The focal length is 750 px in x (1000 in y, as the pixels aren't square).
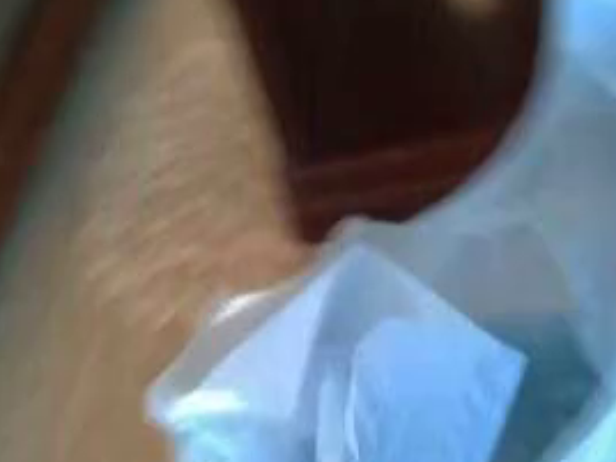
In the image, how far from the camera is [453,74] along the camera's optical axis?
2.105 feet

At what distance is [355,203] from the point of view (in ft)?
2.378

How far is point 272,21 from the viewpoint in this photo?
2.145 feet

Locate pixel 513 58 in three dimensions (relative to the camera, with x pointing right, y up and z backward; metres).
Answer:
(0.168, 0.105, -0.624)

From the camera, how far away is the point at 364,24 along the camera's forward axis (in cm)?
63.6

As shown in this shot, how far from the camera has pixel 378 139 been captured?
2.268 ft

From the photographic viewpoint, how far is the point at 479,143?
2.198 ft

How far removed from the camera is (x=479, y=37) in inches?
24.44

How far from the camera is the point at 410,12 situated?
0.623 m

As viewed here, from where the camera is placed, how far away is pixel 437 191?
698 millimetres
